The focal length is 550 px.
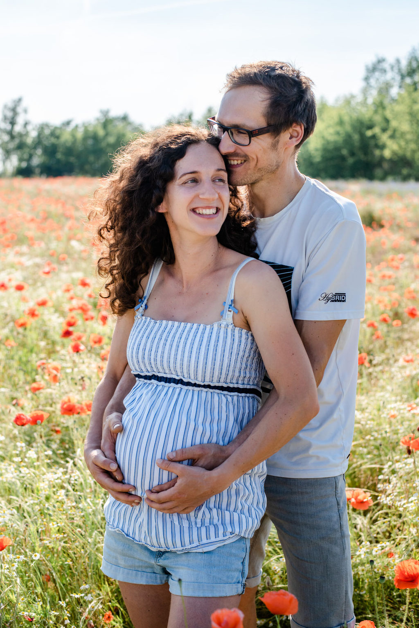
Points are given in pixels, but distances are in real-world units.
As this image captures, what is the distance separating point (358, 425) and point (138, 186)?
2.38 metres

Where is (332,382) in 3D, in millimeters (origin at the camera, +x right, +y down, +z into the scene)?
(517, 287, 2307)

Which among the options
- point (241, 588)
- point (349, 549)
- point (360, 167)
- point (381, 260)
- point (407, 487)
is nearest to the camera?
point (241, 588)

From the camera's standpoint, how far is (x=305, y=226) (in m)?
2.28

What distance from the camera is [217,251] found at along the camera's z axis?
2309 millimetres

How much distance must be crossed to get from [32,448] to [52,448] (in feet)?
0.52

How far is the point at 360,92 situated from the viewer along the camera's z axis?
63.7m

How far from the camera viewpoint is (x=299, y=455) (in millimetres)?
2303

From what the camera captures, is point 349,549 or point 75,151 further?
point 75,151

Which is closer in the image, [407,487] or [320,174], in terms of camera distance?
[407,487]

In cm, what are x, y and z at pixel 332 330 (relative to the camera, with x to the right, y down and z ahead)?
(48, 7, 218)

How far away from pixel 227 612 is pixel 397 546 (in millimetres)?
2056

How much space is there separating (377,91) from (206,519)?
225 ft

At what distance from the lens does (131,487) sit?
201 centimetres

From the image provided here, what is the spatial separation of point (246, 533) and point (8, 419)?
2540 mm

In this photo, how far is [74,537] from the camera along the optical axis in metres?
2.79

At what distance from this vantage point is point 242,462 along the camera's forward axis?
1910 millimetres

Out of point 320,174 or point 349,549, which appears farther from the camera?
point 320,174

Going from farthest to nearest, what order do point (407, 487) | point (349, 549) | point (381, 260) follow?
point (381, 260)
point (407, 487)
point (349, 549)

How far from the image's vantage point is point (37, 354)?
5137 millimetres

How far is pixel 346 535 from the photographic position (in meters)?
2.34

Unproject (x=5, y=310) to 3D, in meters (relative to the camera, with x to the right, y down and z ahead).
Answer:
(-2.23, -0.04, 6.03)

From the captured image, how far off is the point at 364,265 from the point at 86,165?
55794 mm
